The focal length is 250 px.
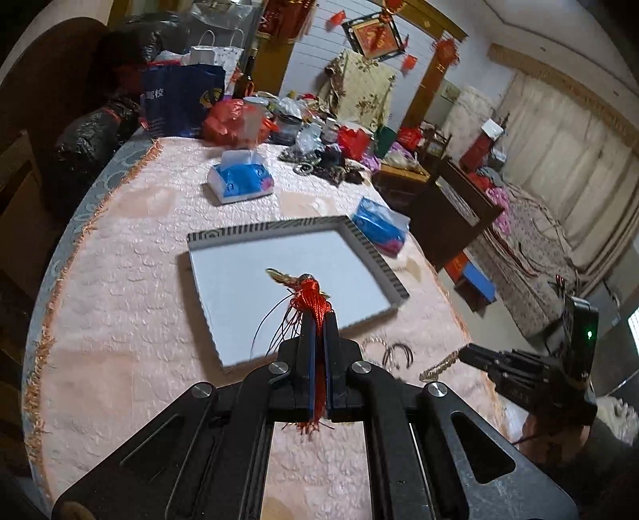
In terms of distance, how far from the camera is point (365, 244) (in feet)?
1.623

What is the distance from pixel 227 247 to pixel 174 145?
47.2 centimetres

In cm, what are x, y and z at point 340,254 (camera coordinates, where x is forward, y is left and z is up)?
(48.8, -4.8, 1.6)

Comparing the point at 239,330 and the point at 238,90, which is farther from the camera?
the point at 238,90

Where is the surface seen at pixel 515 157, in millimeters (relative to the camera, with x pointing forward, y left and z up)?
(2315, -2735, 1435)

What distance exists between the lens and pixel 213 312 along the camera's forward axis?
1.060 ft

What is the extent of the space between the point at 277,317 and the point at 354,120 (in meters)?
3.034

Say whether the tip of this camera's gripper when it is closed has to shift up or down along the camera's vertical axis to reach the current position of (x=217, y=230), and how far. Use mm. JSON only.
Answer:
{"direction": "up", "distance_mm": 88}

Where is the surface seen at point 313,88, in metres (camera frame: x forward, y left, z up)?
(2.354, 0.028, 2.024)

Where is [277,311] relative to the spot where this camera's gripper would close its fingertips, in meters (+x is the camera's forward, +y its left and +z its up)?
(0.228, 0.057, -0.039)

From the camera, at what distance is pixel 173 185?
0.479m

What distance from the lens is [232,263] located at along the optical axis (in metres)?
0.391

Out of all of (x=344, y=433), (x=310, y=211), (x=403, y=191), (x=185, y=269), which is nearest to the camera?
(x=344, y=433)

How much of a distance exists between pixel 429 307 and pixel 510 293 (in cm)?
225.2

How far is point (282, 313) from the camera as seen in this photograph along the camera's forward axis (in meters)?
0.360

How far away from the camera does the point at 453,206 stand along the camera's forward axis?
90.7 cm

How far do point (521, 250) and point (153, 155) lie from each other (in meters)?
3.267

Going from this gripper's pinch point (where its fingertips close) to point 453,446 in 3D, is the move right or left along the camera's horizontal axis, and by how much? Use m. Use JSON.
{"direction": "right", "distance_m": 0.036}

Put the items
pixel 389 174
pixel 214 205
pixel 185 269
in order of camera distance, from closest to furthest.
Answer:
pixel 185 269 → pixel 214 205 → pixel 389 174

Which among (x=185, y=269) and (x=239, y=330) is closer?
(x=239, y=330)

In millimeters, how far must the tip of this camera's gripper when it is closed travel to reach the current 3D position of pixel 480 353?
204

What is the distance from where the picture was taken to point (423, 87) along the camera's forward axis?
2.591m

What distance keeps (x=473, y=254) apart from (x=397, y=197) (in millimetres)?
1121

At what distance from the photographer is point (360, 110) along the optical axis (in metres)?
2.608

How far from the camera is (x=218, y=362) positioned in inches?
11.06

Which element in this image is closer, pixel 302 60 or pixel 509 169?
pixel 302 60

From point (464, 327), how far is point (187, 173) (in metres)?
0.744
